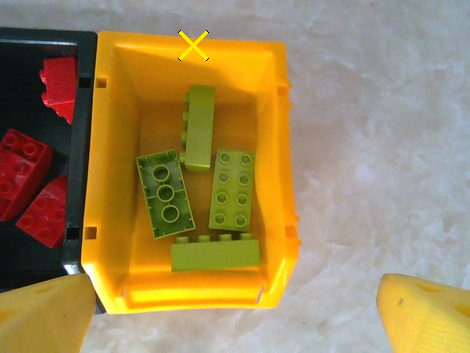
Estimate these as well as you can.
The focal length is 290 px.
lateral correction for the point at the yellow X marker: left
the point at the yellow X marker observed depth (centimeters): 18
